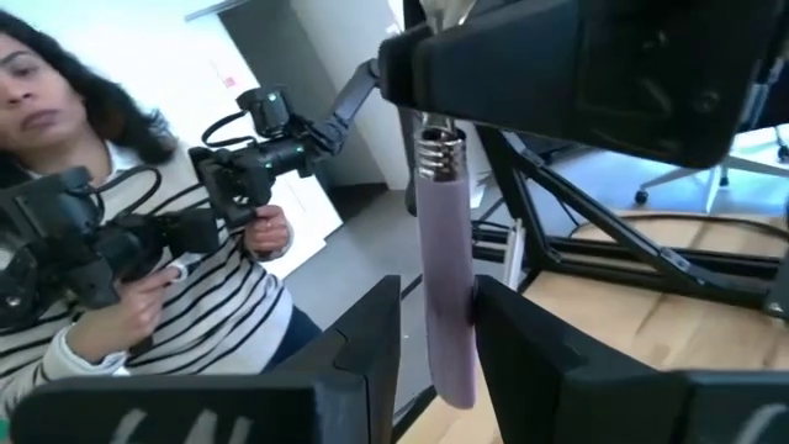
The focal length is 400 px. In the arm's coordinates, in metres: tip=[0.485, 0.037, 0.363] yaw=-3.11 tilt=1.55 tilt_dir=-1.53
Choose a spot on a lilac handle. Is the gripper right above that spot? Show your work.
Lilac handle: at (446, 284)
Spot straight below the gripper: below the image
Offset right in the image: about 0.005 m
Offset up in the image: about -0.012 m, after correcting for the viewing angle (in raw pixels, the point is above the landing spot)
Image right, in the arm's axes = (cos(yaw), sin(yaw)) = (cos(-3.11), sin(-3.11)) = (-1.000, -0.032)
Image up, in the arm's axes = (-sin(yaw), cos(yaw)) = (0.032, -1.000)
Move = offset right * image right + offset up * image up = 0.005 * (-1.000, -0.032) + (-0.012) * (0.032, -1.000) = (-0.005, 0.012) m
Target = tip + move = (0.485, 0.037) + (-0.005, 0.012) = (0.480, 0.049) m
Distance to move = sqrt((-0.005)^2 + 0.012^2) = 0.013 m
Lined up (within 0.02 m)? 0.013 < 0.02, so yes
